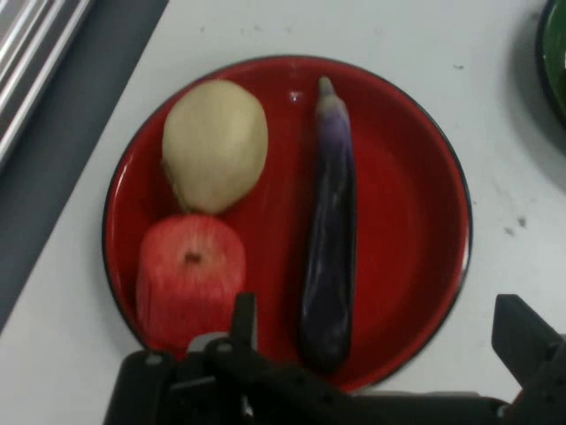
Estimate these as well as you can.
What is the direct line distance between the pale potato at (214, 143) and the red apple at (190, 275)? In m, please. 0.089 m
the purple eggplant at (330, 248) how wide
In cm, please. 2.9 cm
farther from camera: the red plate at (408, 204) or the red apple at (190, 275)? the red plate
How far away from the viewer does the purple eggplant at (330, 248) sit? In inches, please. 13.7 in
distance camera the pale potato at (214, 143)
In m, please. 0.346 m
